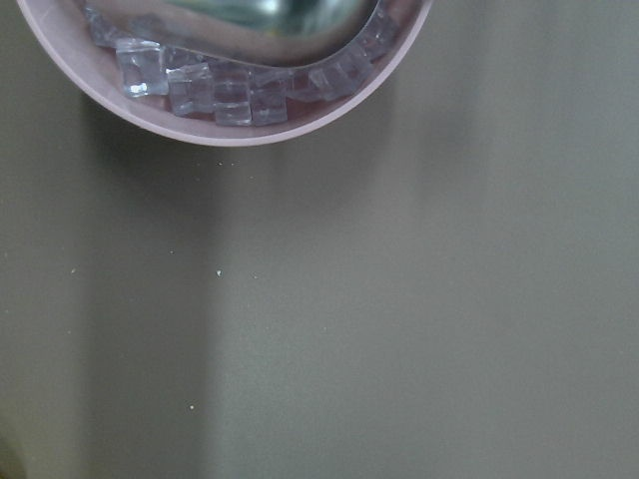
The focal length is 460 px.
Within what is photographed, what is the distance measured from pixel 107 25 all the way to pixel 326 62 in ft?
0.378

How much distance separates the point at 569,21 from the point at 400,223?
0.176 m

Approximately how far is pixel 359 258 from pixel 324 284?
0.100 ft

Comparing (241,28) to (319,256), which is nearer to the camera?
(241,28)

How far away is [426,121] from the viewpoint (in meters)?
0.313

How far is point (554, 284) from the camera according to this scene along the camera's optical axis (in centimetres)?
32.9

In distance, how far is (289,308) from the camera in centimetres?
32.3

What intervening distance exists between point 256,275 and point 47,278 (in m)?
0.141

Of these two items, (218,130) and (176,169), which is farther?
(176,169)

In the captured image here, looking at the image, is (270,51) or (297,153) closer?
(270,51)

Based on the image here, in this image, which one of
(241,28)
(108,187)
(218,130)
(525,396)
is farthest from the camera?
(525,396)

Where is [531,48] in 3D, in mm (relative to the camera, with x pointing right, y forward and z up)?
(142, 310, 128)

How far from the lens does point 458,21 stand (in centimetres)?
30.6

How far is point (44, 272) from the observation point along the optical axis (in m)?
0.312

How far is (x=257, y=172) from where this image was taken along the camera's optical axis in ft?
1.021

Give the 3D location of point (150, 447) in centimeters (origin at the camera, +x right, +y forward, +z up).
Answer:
(-12.2, 32.9, -15.0)

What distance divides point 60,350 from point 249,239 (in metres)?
0.152

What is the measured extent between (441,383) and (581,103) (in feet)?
0.717

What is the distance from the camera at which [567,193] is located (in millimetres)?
322

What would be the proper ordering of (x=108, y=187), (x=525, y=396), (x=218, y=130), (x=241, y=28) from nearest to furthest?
(x=241, y=28), (x=218, y=130), (x=108, y=187), (x=525, y=396)

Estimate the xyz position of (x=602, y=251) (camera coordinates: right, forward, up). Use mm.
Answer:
(201, 328, -10)

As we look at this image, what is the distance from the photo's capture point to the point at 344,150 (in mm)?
312

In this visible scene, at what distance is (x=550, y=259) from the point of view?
0.327 meters
